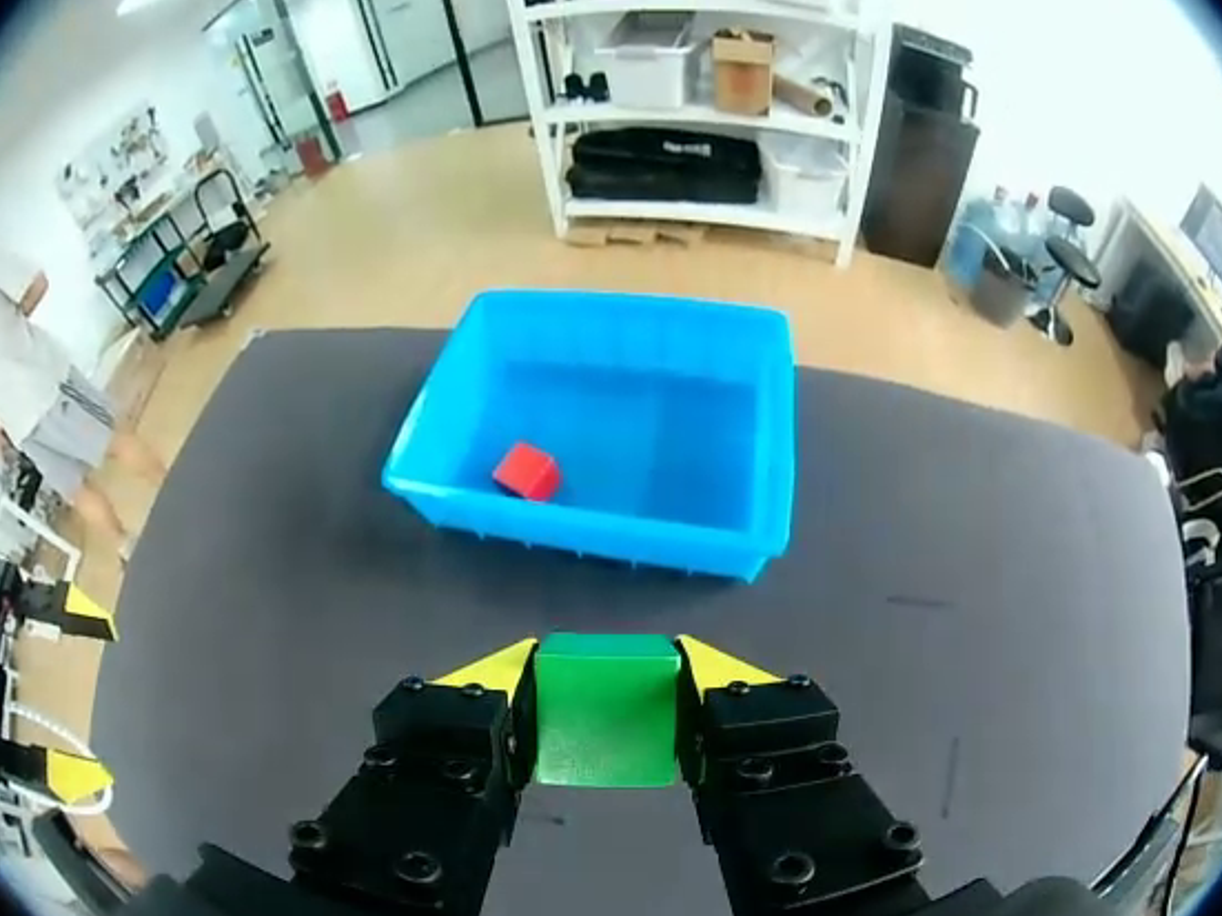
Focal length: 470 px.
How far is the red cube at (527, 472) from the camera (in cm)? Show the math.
Actual size ≈ 3.8 cm
Edges: (504, 458), (555, 489)
Size in pixels = √((555 − 504)² + (489 − 458)²) = 60 px
Depth = focal length × actual size / size in pixels = 470 × 3.8 / 60 = 29.8 cm
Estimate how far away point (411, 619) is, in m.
0.28
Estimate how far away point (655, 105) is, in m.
1.13
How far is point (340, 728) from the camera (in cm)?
23.9
